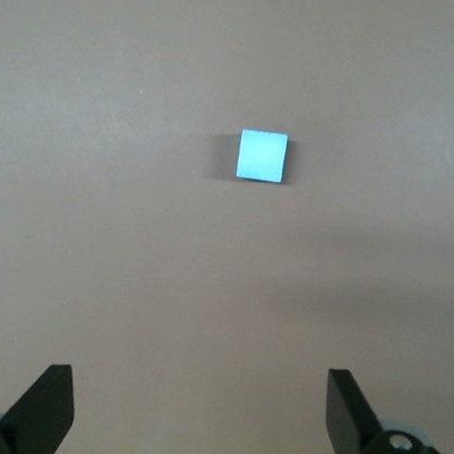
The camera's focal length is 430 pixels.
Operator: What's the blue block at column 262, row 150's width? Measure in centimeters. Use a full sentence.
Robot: Side to side, the width of the blue block at column 262, row 150 is about 5.8 cm.
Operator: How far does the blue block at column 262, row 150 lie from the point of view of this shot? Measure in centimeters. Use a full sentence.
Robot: The camera is separated from the blue block at column 262, row 150 by 56.1 cm.
